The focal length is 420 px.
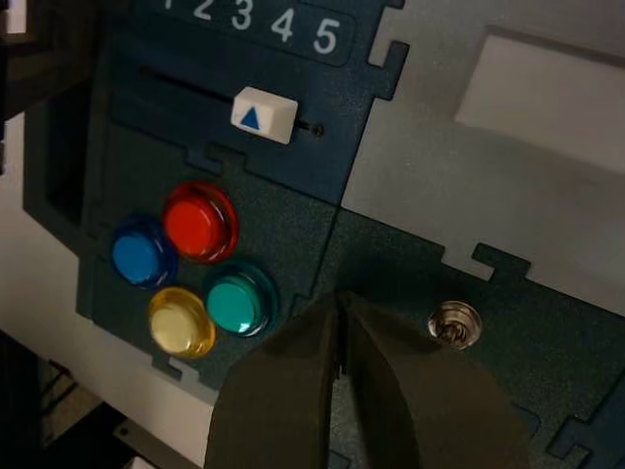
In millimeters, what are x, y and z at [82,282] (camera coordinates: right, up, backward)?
(-108, -23, -194)

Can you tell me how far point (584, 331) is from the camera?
12.5 centimetres

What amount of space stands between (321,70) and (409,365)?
0.09m

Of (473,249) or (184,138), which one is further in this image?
(184,138)

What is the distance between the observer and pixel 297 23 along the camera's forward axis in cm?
13.1

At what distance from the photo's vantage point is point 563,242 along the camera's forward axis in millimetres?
121

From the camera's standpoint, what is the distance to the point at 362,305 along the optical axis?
12.2 cm

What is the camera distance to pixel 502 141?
0.12 meters

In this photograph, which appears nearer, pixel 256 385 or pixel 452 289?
pixel 256 385

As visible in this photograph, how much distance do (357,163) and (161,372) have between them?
0.14 metres

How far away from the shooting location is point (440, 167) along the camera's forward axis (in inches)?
5.01

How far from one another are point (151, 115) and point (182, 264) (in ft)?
0.20

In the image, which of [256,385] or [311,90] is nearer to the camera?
[256,385]

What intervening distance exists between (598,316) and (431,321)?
0.05 metres

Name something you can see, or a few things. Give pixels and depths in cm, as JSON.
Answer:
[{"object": "top switch", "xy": [455, 325], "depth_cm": 13.5}]

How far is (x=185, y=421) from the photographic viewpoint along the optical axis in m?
0.32

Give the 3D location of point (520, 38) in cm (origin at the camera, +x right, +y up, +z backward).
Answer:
(5.6, 5.3, -11.2)

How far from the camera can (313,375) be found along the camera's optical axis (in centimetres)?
7.9
